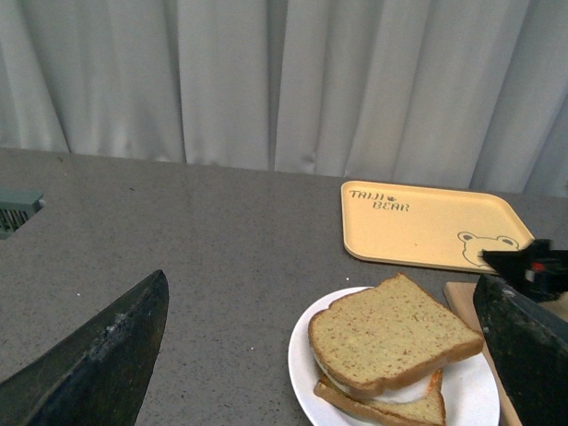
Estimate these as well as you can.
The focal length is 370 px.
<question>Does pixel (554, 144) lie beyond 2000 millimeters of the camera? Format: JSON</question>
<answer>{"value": false}</answer>
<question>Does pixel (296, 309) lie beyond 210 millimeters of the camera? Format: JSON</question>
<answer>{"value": true}</answer>
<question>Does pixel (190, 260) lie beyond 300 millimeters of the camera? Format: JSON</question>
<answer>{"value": true}</answer>
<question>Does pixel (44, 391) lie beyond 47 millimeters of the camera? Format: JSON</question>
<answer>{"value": true}</answer>
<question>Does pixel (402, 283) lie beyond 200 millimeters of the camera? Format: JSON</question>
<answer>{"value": true}</answer>
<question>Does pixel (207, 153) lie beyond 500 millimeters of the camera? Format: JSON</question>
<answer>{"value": true}</answer>
